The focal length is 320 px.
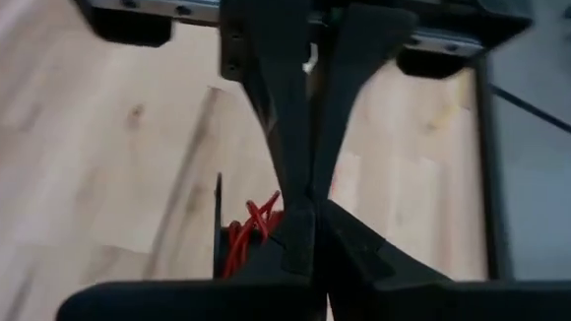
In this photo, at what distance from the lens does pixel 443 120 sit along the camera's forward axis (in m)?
0.430

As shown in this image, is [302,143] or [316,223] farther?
[302,143]

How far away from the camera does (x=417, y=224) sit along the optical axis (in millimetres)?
358

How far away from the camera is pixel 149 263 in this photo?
24.6cm

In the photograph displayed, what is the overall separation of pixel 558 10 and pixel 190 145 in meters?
3.444

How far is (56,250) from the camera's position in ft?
0.743

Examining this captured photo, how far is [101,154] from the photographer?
0.258 meters

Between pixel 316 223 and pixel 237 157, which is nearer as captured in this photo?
pixel 316 223

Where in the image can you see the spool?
(236, 237)

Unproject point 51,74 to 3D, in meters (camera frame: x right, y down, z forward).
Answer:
(-0.196, -0.072, 0.263)

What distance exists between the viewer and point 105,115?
26.9cm

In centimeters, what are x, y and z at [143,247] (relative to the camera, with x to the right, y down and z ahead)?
(-11.1, 6.8, 24.8)

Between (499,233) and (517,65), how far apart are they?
221.4 centimetres

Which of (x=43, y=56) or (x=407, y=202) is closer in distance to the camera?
(x=43, y=56)

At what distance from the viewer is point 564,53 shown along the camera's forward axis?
234.4cm

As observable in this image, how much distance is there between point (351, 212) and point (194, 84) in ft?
0.668

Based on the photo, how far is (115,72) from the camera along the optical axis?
283 millimetres

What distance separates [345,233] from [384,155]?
31.1cm
